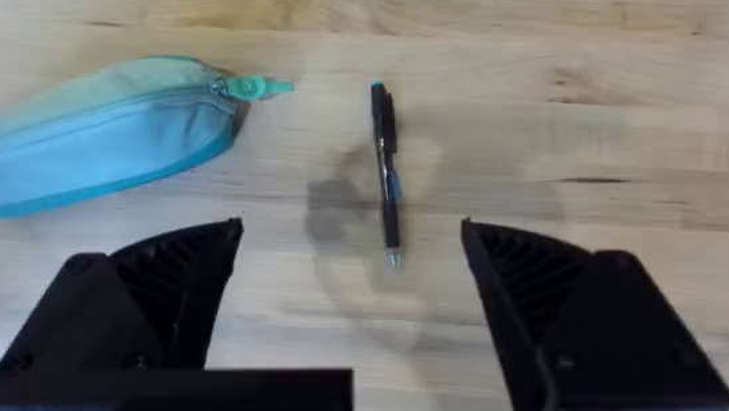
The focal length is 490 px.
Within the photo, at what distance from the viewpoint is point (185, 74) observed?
327 millimetres

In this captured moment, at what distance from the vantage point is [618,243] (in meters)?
0.392

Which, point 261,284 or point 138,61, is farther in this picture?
point 261,284

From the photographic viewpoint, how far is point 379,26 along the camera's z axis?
37.9 centimetres

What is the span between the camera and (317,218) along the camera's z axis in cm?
39.7

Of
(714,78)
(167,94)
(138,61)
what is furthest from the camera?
(714,78)

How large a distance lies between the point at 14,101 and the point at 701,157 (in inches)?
21.62

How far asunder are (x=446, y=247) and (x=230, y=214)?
0.177 metres

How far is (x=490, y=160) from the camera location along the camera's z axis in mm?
388

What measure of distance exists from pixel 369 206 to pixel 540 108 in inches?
6.00

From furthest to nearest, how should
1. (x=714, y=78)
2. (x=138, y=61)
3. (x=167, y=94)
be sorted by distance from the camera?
(x=714, y=78) → (x=138, y=61) → (x=167, y=94)

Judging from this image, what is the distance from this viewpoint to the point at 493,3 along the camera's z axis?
1.231ft

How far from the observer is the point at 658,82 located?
14.90 inches

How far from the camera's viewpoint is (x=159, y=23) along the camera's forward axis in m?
0.383

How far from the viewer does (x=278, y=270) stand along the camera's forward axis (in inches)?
15.84

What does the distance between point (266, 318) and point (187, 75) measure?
203 mm

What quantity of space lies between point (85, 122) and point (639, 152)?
396 mm

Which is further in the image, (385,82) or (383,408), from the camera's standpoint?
(383,408)

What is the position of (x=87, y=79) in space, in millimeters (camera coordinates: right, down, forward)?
(-190, -86, 327)

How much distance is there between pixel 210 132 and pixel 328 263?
0.456 feet

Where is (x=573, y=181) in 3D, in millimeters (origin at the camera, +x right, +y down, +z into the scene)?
(163, -19, 388)

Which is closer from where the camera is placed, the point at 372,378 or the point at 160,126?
the point at 160,126

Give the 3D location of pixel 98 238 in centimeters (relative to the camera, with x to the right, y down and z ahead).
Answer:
(-22.2, 2.7, 40.3)
